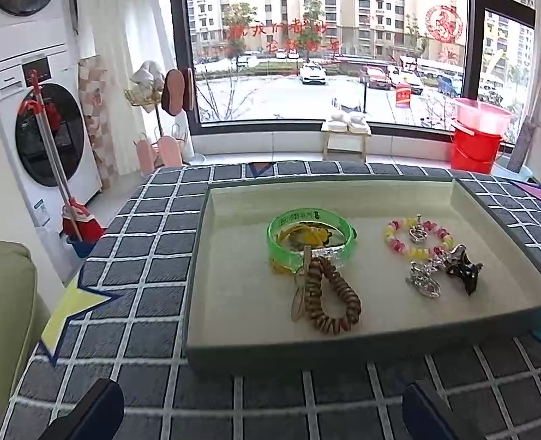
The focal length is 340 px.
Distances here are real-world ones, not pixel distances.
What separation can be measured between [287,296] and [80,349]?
6.45 inches

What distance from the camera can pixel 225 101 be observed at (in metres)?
2.008

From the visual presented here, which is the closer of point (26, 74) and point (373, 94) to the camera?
point (26, 74)

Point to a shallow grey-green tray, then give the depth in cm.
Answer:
(368, 340), 17.7 cm

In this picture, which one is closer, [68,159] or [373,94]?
[68,159]

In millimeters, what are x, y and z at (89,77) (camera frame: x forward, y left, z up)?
(1453, 905, 779)

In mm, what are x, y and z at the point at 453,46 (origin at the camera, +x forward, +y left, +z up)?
(1660, -1103, 1126)

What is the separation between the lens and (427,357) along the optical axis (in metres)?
0.194

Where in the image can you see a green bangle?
[310,235]

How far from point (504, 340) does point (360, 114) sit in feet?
6.268

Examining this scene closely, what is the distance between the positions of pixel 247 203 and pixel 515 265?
0.906ft

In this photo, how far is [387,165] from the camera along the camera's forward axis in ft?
1.505

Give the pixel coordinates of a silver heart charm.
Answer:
(423, 280)

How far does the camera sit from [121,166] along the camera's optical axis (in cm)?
185.5

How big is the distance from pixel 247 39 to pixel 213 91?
1.279ft

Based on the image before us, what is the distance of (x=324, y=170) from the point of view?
1.456 feet

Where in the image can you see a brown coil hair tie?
(330, 299)

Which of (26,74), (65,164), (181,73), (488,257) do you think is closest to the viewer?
(488,257)

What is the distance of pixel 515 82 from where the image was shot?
164.9 centimetres

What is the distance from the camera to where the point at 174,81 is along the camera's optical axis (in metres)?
1.530

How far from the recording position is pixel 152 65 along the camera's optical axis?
5.200 feet
